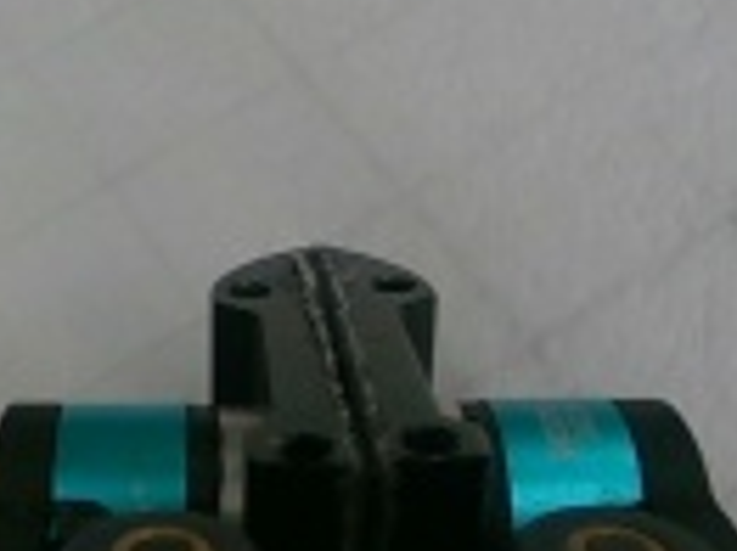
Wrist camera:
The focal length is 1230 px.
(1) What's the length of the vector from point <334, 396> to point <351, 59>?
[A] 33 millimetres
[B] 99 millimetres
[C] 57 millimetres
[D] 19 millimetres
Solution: C
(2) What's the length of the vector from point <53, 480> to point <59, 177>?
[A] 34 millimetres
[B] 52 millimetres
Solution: B
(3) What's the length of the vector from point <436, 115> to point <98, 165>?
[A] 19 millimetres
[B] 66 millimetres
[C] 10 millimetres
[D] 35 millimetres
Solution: D
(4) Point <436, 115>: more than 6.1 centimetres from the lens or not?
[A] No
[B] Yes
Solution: B
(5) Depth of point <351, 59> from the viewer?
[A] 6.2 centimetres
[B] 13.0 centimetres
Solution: B
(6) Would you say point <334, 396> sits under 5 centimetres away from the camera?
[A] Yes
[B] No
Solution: B
